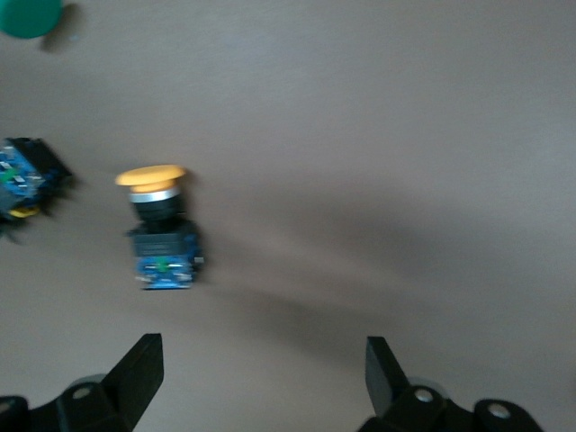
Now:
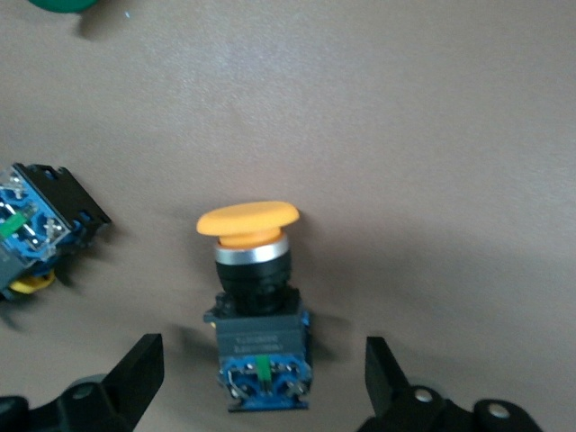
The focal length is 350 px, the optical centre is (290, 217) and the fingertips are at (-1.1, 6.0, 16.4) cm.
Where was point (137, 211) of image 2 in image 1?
[89, 168]
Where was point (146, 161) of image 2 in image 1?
[93, 136]
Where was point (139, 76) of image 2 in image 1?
[86, 78]
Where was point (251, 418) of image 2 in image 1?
[155, 294]
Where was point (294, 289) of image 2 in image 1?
[183, 217]
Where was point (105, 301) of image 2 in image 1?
[72, 225]
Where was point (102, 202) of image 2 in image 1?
[66, 162]
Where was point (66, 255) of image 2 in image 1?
[44, 195]
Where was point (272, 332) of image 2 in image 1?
[165, 242]
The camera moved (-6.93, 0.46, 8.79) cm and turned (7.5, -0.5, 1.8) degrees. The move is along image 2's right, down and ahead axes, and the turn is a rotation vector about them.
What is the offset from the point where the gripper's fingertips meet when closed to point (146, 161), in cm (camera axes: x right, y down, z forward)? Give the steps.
In image 1: (93, 136)
Lens distortion: small
Without the rotation = (93, 136) rotated by (-7.5, 0.5, -1.8) degrees = (99, 189)
Disparity in x = 99 - 146 = -47 px
Pixels from centre = 99 - 290 = -191 px
Depth = (focal length * move right - pixels from centre * move ahead) / disparity = (350 * (-6.93) - (-191) * 8.79) / (-47) = (-2425.5 - (-1678.89)) / (-47) = -746.61 / (-47) = 15.9 cm
Right of the camera = (x - centre x) * depth / focal length = (146 - 290) * 15.9 / 350 = -6.5 cm
Down from the camera = (y - centre y) * depth / focal length = (161 - 217) * 15.9 / 350 = -2.5 cm
Offset = (right, down, depth) - fingertips = (-6.5, -2.5, 15.9) - (-1.1, 6.0, 16.4) = (-5.4, -8.5, -0.5) cm
Between the fingers? no
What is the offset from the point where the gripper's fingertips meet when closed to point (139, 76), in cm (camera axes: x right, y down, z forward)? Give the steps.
In image 1: (86, 78)
Lens distortion: small
Without the rotation = (86, 78) rotated by (-7.5, 0.5, -1.8) degrees = (95, 135)
Disparity in y = 135 - 76 = 59 px
Pixels from centre = 135 - 217 = -82 px
Depth = (focal length * move down - pixels from centre * move ahead) / disparity = (350 * 0.46 - (-82) * 8.79) / 59 = (161 - (-720.78)) / 59 = 881.78 / 59 = 14.9 cm
Right of the camera = (x - centre x) * depth / focal length = (139 - 290) * 14.9 / 350 = -6.4 cm
Down from the camera = (y - centre y) * depth / focal length = (76 - 217) * 14.9 / 350 = -6.0 cm
Offset = (right, down, depth) - fingertips = (-6.4, -6.0, 14.9) - (-1.1, 6.0, 16.4) = (-5.3, -12.0, -1.5) cm
Between the fingers? no
